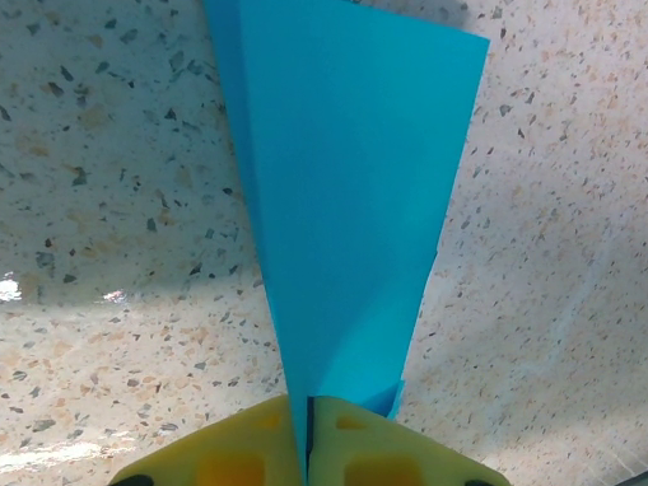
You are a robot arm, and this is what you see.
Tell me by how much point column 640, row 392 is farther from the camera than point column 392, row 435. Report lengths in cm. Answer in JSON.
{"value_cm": 24.1}
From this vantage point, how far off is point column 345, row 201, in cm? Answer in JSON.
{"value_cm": 12.0}
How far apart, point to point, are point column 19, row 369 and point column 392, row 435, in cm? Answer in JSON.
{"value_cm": 7.7}
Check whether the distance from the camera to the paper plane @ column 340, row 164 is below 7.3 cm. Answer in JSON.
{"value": false}
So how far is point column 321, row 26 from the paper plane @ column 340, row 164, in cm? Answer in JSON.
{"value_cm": 3.1}
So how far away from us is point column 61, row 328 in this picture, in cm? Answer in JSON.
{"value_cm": 10.0}
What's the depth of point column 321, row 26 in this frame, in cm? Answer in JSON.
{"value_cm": 9.8}
